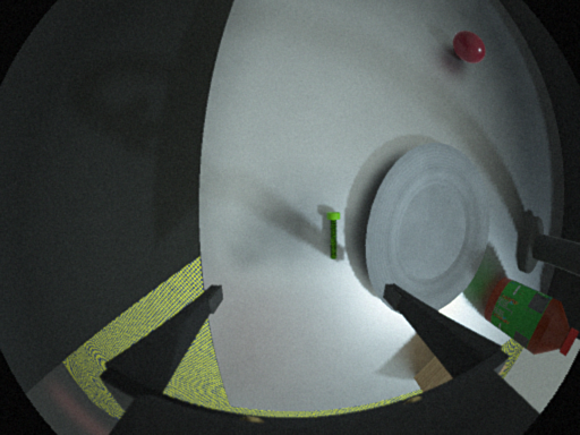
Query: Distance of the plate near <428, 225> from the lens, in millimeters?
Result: 135mm
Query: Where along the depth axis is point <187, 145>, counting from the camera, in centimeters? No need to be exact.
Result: 63cm
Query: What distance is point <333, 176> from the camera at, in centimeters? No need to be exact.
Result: 13cm
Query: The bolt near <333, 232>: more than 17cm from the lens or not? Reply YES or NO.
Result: NO
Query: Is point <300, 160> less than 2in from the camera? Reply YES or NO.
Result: NO
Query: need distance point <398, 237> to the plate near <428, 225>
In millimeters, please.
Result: 32mm
